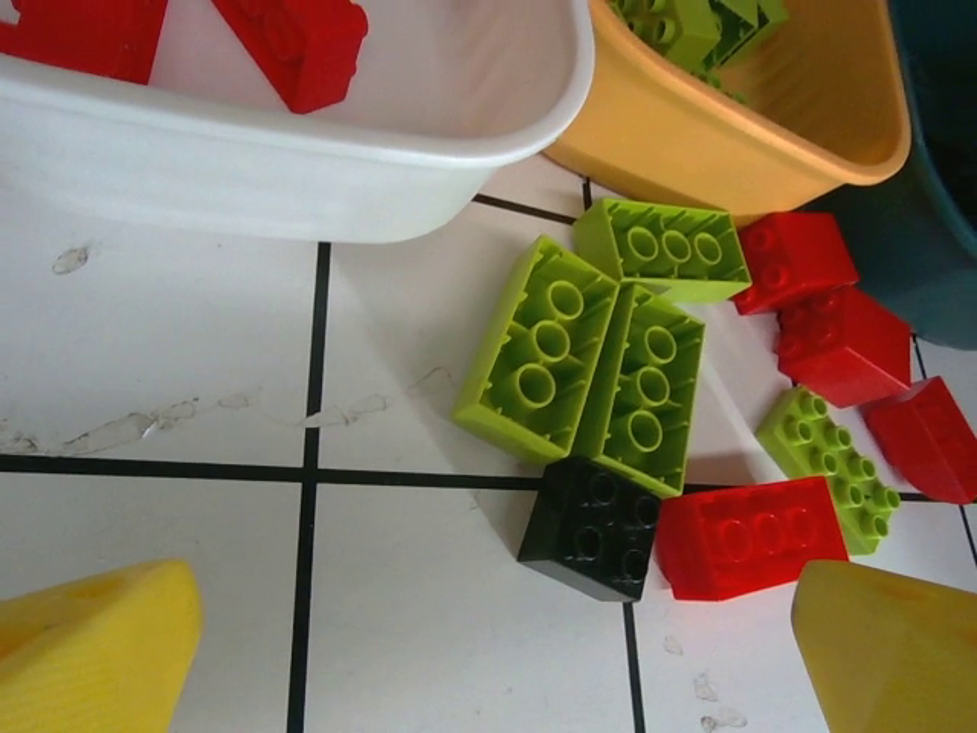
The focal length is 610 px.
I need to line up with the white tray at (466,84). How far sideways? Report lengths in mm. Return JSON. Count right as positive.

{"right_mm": -9}

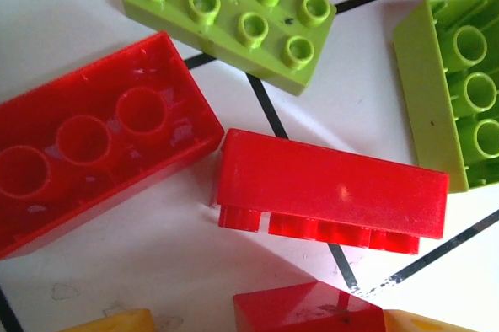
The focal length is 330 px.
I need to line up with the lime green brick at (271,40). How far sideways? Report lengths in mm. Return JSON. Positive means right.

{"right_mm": 2}

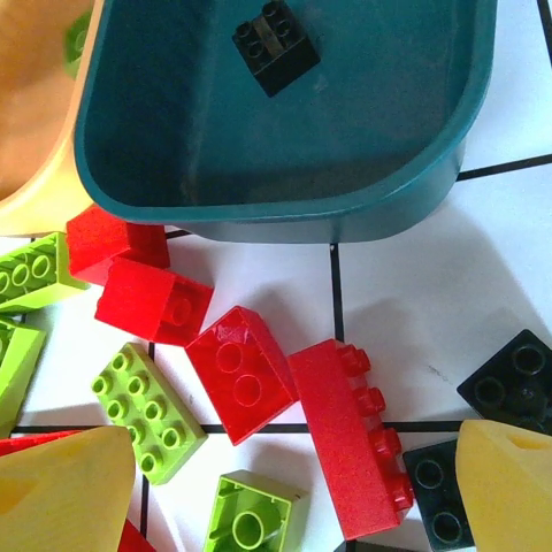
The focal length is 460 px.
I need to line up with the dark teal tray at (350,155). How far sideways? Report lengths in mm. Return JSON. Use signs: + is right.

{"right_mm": 29}

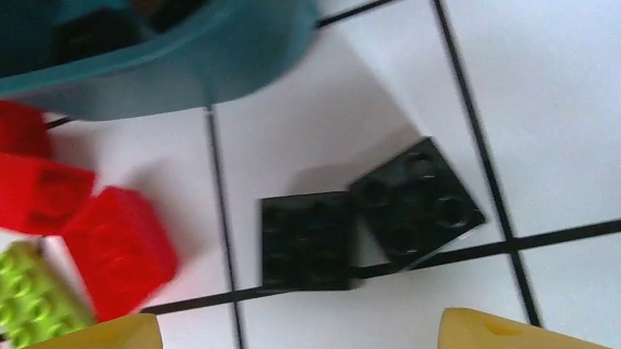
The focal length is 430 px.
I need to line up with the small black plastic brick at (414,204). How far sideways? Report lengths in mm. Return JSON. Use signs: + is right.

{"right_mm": 35}

